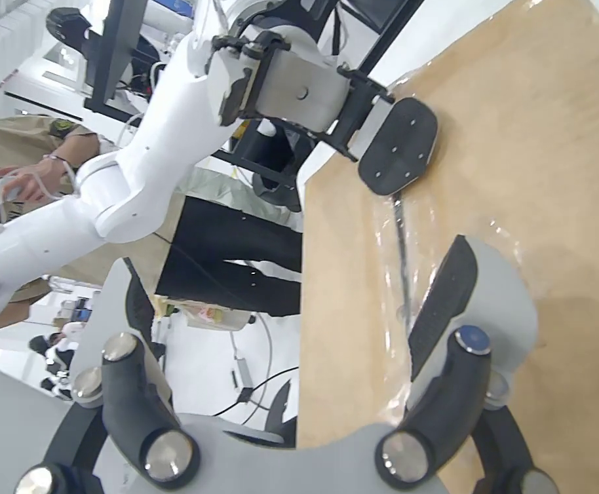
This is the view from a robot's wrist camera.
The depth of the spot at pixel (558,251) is 12.5 cm.
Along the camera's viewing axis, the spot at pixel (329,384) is 23.0 cm out.
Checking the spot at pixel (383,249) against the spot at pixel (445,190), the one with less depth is the spot at pixel (445,190).
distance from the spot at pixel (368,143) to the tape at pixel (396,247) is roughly 7.4 cm
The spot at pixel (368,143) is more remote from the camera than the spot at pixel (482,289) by 13.8 cm.
